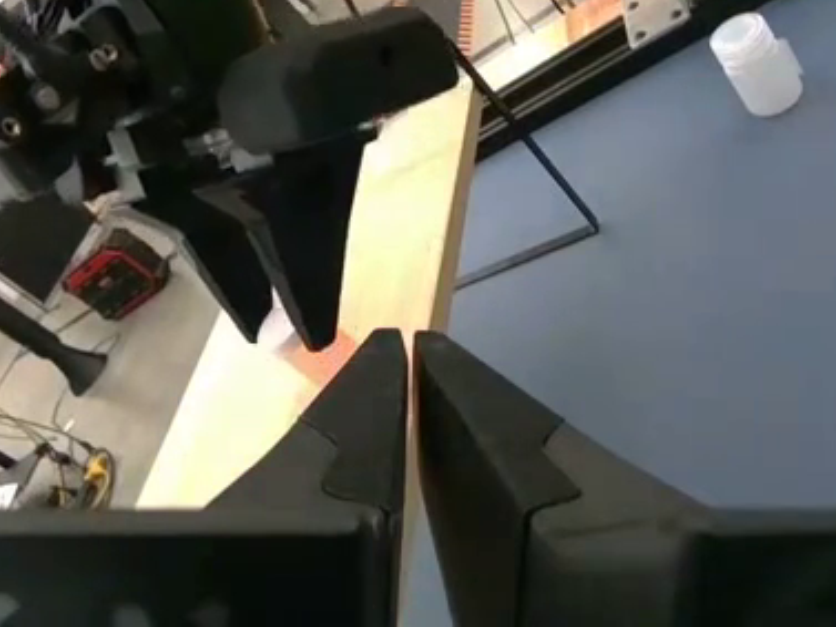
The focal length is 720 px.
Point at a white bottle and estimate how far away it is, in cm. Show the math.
Pixel: (759, 60)
Opposite edges: (733, 19), (787, 108)
Span in pixels = sqrt((787 - 733)^2 + (108 - 19)^2) = 104 px
Real span ≈ 6.7 cm
Distance = focal length * real span / span in pixels = 720 * 6.7 / 104 = 46.4 cm
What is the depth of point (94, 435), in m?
3.027
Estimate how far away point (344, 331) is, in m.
0.358
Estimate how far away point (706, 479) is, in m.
0.338
